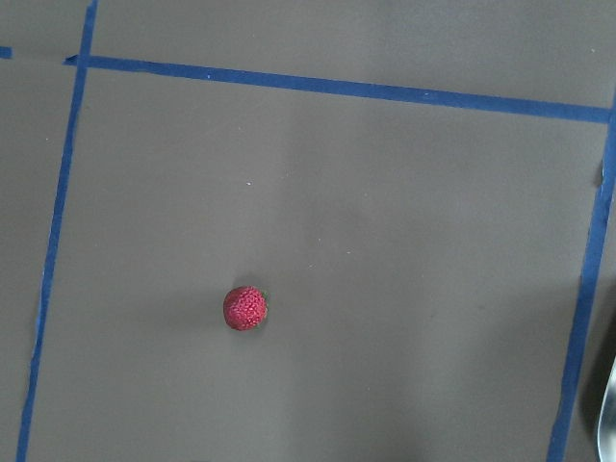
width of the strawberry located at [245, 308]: 0.03 metres
